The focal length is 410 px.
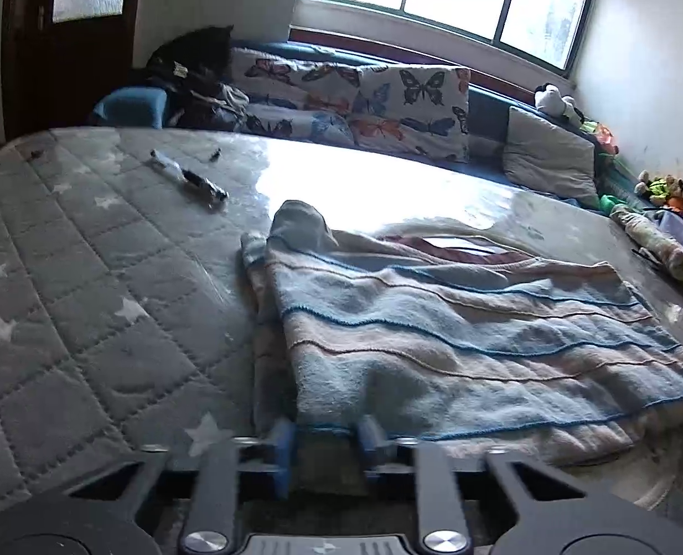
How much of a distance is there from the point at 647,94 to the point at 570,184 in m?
0.963

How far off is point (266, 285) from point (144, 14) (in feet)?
6.852

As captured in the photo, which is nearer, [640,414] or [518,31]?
[640,414]

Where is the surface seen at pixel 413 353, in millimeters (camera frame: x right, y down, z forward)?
(37, 38, 207)

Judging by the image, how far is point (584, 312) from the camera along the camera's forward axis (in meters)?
0.319

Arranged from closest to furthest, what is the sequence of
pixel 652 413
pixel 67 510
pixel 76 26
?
pixel 67 510, pixel 652 413, pixel 76 26

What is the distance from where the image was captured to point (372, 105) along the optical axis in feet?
5.823

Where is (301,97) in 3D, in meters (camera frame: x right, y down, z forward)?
(-0.169, -0.798, 1.701)

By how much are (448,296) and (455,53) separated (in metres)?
2.689

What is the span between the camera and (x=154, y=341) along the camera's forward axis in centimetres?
21.9

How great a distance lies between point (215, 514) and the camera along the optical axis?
63mm

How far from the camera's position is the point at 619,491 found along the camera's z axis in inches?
7.30

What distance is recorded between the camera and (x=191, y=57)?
1.562m

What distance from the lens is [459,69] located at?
5.811 feet

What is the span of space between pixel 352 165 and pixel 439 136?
4.955 ft

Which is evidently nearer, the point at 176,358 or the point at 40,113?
the point at 176,358

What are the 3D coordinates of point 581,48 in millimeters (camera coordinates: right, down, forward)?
(1816, -1799, 2410)

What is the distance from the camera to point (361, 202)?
42.5 cm

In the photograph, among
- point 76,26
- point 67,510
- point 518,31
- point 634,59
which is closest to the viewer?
point 67,510

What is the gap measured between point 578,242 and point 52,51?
257.9cm

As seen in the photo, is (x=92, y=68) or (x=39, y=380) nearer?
(x=39, y=380)

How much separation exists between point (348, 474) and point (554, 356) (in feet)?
0.624

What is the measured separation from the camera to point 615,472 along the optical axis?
198 millimetres
